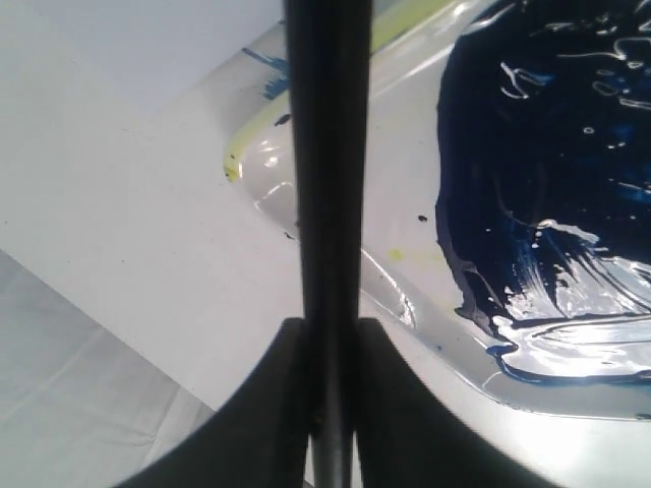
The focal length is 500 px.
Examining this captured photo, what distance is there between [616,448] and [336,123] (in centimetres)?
28.3

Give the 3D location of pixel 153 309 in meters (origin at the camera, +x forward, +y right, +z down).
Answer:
(0.397, -0.136, 0.070)

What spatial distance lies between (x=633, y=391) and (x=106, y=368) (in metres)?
0.56

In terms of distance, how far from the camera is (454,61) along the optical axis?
0.12 metres

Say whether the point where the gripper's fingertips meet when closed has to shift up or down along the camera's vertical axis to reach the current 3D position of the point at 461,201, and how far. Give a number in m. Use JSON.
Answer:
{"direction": "up", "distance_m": 0.038}

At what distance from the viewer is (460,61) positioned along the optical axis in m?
0.12

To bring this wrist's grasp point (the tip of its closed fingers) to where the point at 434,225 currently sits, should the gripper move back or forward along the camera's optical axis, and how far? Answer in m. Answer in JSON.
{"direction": "forward", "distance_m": 0.052}

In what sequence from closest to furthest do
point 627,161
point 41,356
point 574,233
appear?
point 627,161, point 574,233, point 41,356

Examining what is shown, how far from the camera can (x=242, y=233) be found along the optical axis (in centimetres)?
23.4

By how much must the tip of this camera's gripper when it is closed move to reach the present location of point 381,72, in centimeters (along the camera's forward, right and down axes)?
(0.6, 1.3, -6.9)

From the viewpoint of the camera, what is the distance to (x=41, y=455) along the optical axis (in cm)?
53.2

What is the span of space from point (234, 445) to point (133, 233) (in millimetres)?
238

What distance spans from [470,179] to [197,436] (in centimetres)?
10.7

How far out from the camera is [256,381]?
87 millimetres

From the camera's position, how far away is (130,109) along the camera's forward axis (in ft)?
0.62

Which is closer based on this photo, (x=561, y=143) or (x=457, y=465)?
(x=457, y=465)

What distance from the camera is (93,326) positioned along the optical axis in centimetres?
57.8

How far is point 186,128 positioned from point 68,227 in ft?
0.58

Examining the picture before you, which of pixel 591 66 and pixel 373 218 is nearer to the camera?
pixel 591 66

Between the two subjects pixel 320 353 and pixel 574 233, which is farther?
pixel 574 233

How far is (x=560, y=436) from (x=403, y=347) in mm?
107

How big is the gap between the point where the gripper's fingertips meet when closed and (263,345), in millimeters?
249

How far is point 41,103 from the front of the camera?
0.21 meters

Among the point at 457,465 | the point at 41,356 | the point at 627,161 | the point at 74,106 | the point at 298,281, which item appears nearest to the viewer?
the point at 457,465

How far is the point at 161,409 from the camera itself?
0.68 metres

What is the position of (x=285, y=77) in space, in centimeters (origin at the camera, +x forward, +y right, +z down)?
(14.7, -1.2, -4.2)

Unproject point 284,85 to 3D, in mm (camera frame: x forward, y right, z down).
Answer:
(149, -12, -40)
